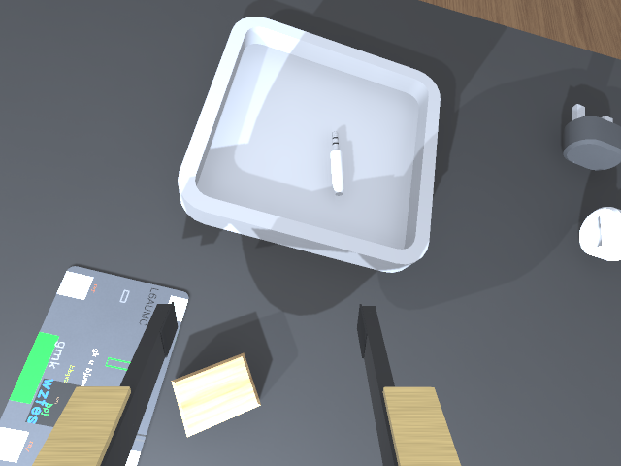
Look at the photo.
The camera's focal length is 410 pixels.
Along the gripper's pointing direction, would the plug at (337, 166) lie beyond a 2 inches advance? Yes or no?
yes
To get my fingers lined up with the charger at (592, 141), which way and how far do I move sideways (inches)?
right 7.8
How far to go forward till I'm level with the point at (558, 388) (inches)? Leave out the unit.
0.9
